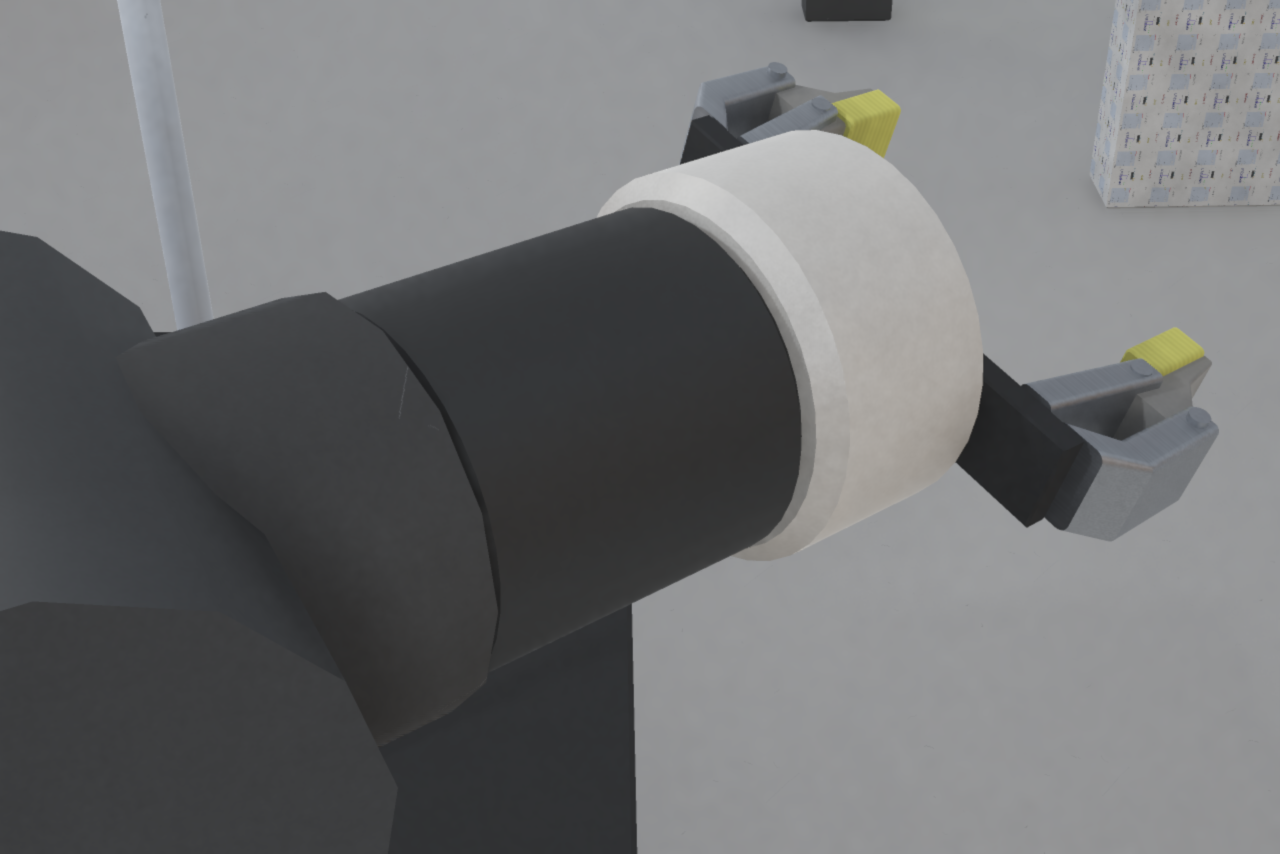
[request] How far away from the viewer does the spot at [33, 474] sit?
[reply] 216 mm
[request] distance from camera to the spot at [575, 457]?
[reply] 277 mm
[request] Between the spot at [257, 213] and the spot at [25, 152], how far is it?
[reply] 408 mm
